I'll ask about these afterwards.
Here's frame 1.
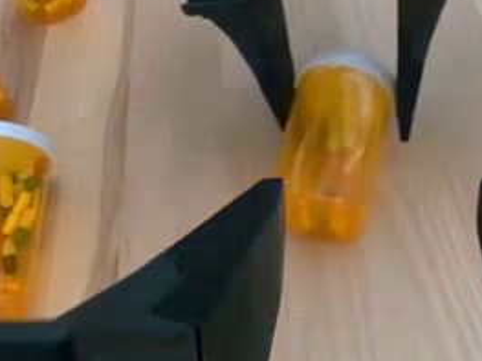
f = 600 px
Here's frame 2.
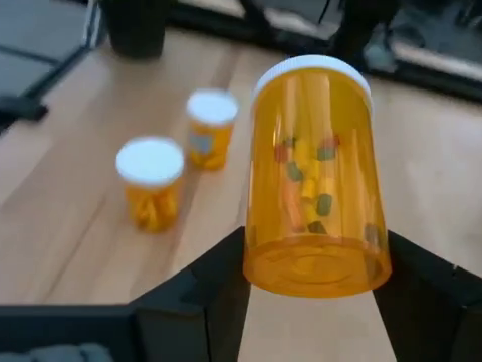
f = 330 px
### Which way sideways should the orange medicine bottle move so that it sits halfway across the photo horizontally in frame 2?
left

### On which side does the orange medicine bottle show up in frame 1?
right

